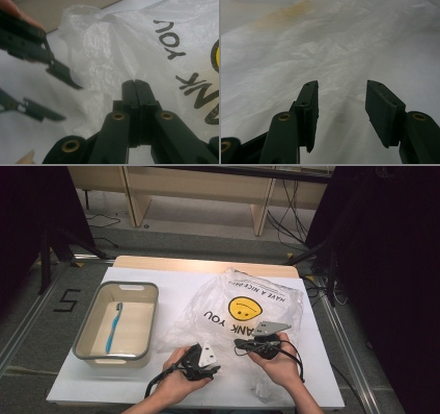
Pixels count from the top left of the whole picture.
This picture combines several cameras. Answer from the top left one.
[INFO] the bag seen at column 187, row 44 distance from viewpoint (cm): 24
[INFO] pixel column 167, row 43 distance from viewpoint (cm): 24
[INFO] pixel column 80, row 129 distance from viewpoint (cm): 18
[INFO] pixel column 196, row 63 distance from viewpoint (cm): 21
